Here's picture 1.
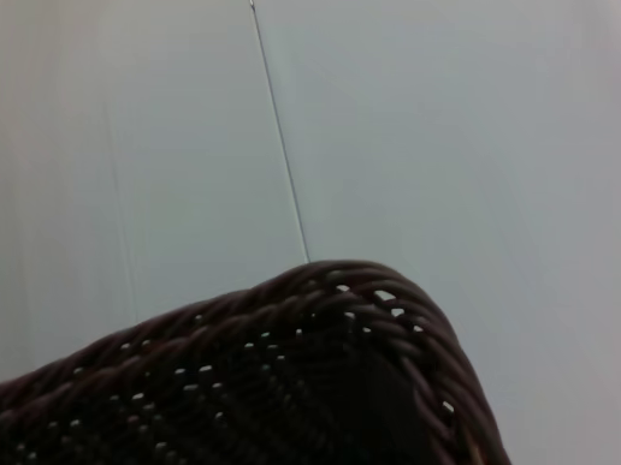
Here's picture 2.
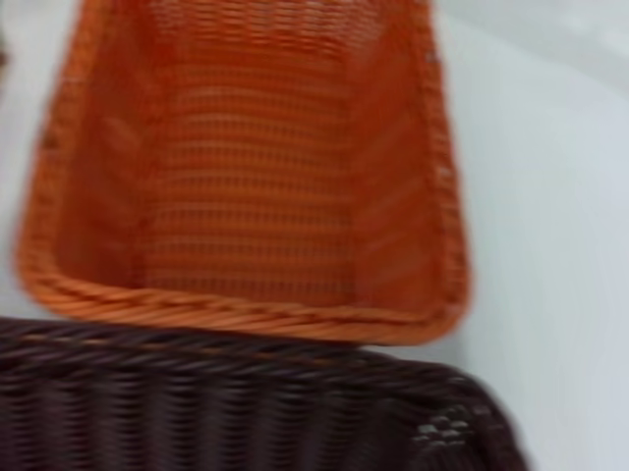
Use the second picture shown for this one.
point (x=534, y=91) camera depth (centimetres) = 47.0
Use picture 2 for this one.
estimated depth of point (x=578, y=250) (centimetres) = 39.8
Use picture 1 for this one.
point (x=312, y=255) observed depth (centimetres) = 78.5
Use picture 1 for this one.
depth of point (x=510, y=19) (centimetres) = 62.7
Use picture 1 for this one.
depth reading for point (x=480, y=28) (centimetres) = 64.8
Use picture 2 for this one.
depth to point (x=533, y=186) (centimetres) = 41.9
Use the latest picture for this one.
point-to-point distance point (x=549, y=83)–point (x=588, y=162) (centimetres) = 7.9
